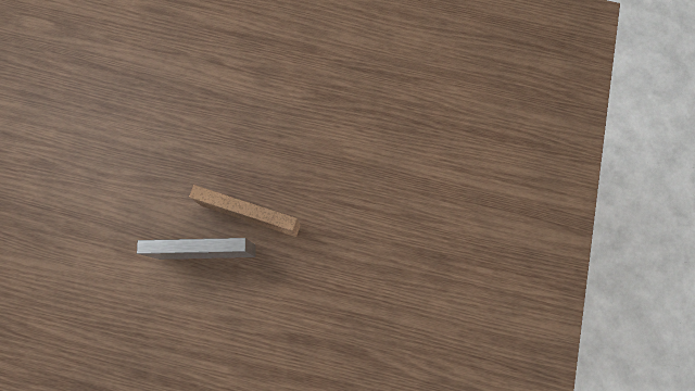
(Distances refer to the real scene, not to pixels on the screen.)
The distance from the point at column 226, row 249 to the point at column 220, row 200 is 6.6 cm.
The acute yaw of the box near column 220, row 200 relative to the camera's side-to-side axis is 18°.
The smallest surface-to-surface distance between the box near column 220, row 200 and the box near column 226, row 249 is 2.7 cm.
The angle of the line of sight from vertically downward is 13°.
